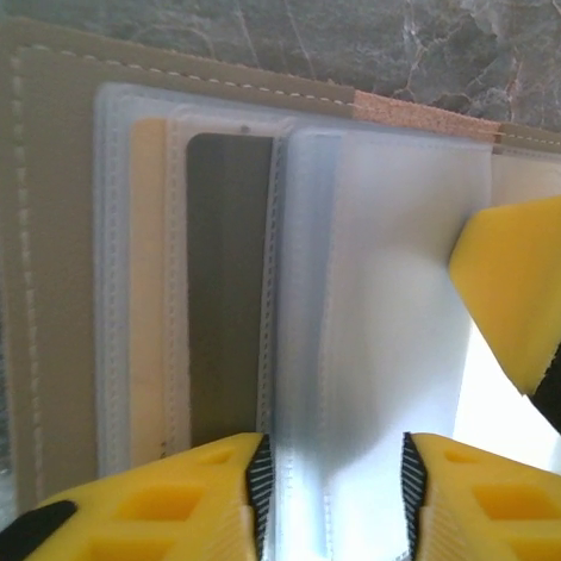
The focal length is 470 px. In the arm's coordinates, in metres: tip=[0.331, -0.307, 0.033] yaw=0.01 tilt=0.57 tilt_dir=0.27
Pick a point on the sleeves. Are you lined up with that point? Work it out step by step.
Sleeves: pixel (372, 292)
Going straight down, the gripper lands at: (310, 428)
Offset right in the image ≈ 0.016 m
Offset up in the image ≈ 0.029 m
Image right, in the arm's axes = (cos(yaw), sin(yaw)) = (cos(0.01), sin(0.01)) = (1.000, 0.010)
Image up, in the arm's axes = (-sin(yaw), cos(yaw)) = (-0.010, 1.000)
Move = offset right · image right + offset up · image up = 0.016 · (1.000, 0.010) + 0.029 · (-0.010, 1.000) = (0.016, 0.029) m
New position = tip + move = (0.331, -0.307) + (0.016, 0.029) = (0.347, -0.278) m
Distance to move = √(0.016² + 0.029²) = 0.033 m
Lined up (within 0.02 m)? 0.033 ≥ 0.02, so no
